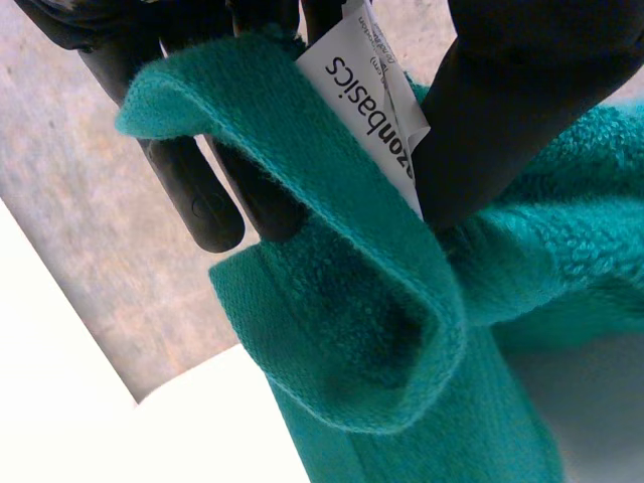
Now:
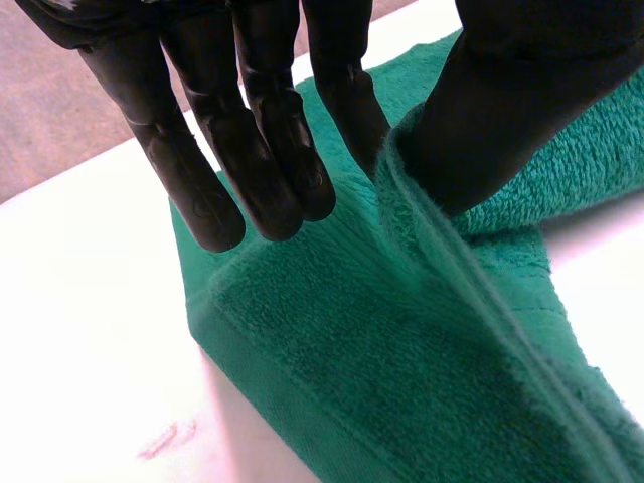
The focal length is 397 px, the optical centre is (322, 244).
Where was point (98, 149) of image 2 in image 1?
[230, 344]
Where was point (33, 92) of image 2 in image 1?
[190, 302]
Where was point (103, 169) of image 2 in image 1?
[235, 367]
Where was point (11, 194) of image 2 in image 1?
[159, 383]
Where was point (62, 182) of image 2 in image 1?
[201, 376]
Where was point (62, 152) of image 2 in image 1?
[203, 347]
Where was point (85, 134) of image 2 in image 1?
[221, 332]
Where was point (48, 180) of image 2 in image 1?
[189, 372]
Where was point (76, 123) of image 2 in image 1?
[217, 323]
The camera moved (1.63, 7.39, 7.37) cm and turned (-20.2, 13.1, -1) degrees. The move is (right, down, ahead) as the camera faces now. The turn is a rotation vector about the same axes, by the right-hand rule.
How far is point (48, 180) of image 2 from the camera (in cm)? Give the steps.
Same point in image 1: (189, 372)
Lens distortion: small
Corrected for the turn = (189, 372) rotated by (20.2, -13.1, 1) degrees = (86, 230)
Parallax in y = 230 - 180 = 50 px
Pixels from centre = 230 - 244 = -14 px
Depth = (focal length * move down - pixels from centre * move ahead) / parallax = (397 * 7.39 - (-14) * 7.37) / 50 = (2933.83 - (-103.18)) / 50 = 3037.01 / 50 = 60.7 cm
